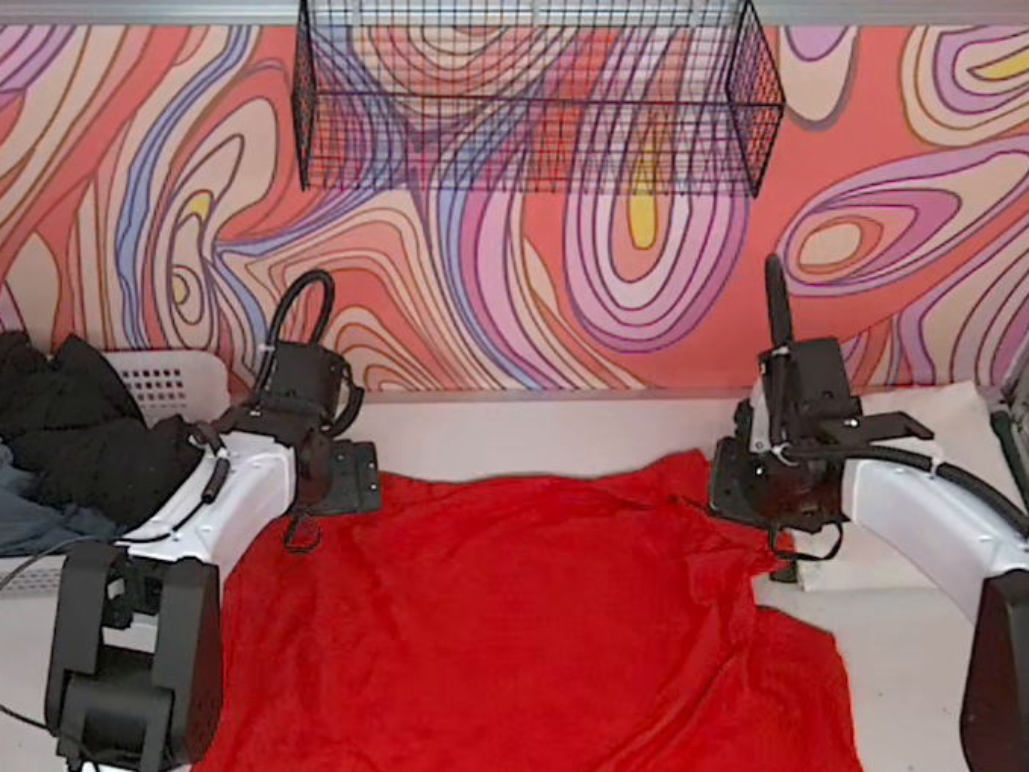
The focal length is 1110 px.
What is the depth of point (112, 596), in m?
0.696
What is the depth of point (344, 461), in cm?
104.1
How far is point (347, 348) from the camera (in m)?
1.242
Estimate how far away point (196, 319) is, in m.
1.209
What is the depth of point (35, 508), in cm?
102.0
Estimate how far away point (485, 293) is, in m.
1.194
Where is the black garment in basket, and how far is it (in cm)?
(76, 422), 107.9 cm
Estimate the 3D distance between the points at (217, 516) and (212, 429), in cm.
10.8
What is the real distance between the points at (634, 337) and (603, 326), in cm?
3.9
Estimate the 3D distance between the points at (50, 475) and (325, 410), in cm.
26.6
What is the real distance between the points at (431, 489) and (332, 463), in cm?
13.9
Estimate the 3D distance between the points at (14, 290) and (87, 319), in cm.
7.8
